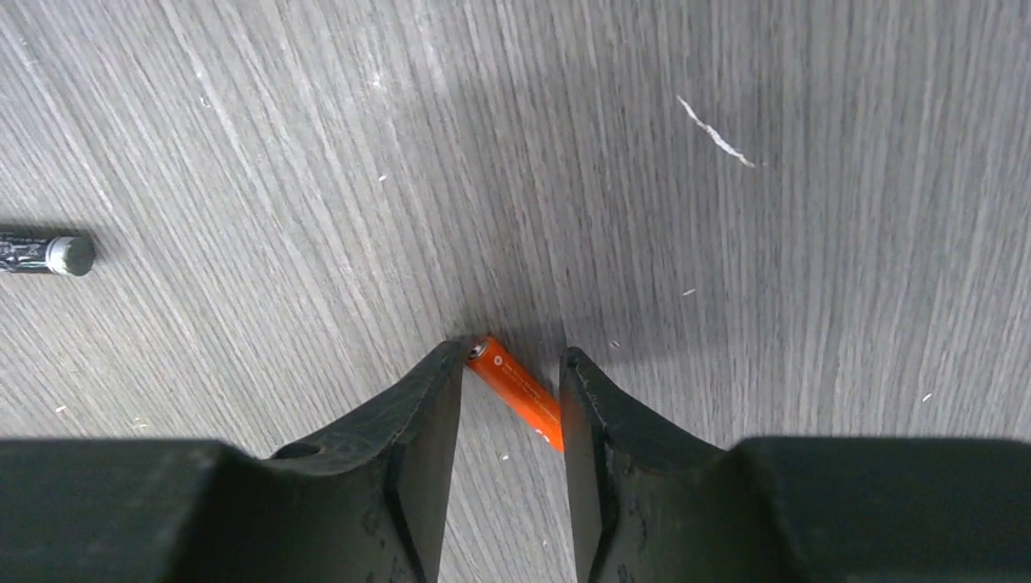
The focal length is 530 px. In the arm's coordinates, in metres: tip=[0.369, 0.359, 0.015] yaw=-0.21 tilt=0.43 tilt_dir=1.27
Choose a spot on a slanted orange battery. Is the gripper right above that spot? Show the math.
Slanted orange battery: pixel (517, 391)
Going straight down, the gripper lands at: (507, 352)
Gap right in the image ≈ 0.003 m
Gap up in the image ≈ -0.011 m
Image right, in the arm's axes = (cos(yaw), sin(yaw)) = (cos(-0.21), sin(-0.21)) = (0.978, -0.208)
Image up, in the arm's axes = (-sin(yaw), cos(yaw)) = (0.208, 0.978)
Move = gap right * image right + gap up * image up = 0.003 * (0.978, -0.208) + (-0.011) * (0.208, 0.978) = (0.001, -0.011) m
New position = tip + move = (0.369, 0.359) + (0.001, -0.011) = (0.370, 0.348) m
Distance to move = sqrt(0.001^2 + (-0.011)^2) = 0.011 m
Lined up (within 0.02 m)? 0.011 < 0.02, so yes
